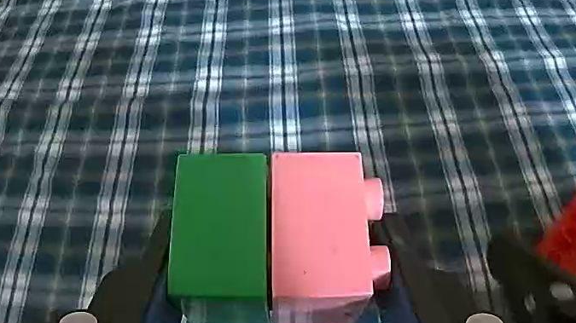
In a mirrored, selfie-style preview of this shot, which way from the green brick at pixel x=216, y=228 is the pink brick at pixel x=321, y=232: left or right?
Left.

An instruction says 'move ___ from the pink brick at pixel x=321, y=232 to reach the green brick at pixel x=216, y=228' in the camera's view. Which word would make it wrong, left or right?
Right.

